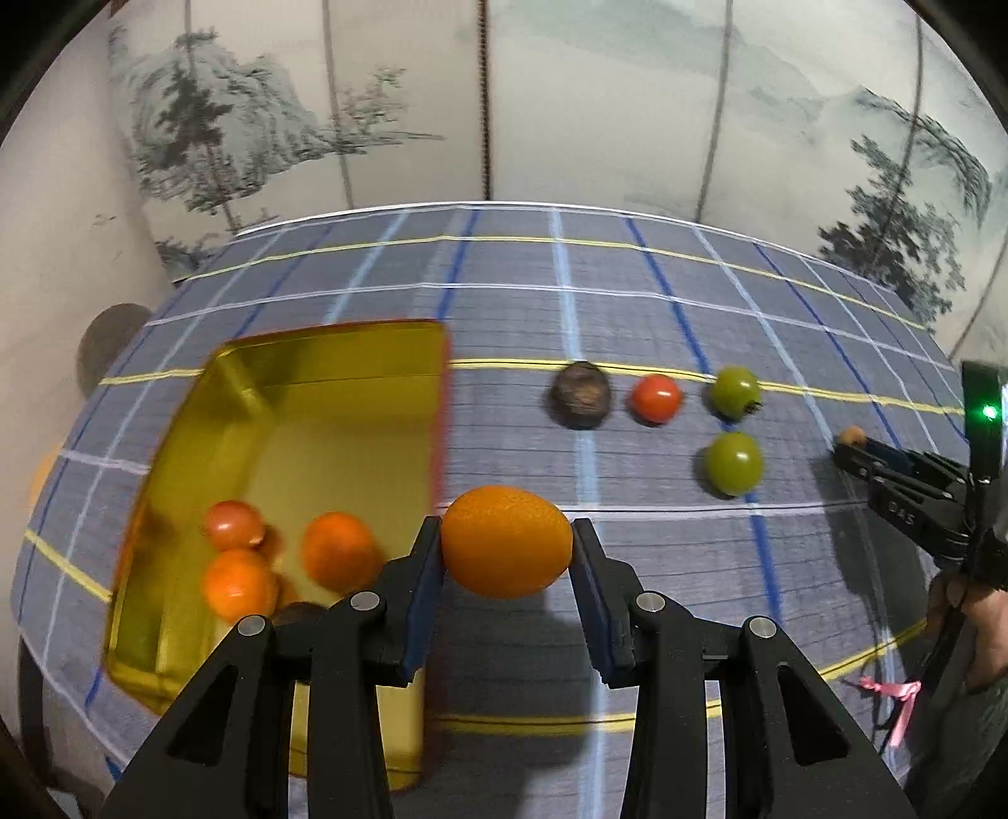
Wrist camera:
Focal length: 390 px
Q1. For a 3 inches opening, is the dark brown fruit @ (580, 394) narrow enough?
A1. Yep

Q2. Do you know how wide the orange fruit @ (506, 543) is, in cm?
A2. 3.7 centimetres

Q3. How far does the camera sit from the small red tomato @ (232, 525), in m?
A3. 0.160 metres

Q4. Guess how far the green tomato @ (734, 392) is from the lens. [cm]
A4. 21.7 centimetres

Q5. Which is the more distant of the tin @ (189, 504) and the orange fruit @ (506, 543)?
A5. The tin

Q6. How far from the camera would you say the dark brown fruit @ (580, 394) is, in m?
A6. 0.220 metres

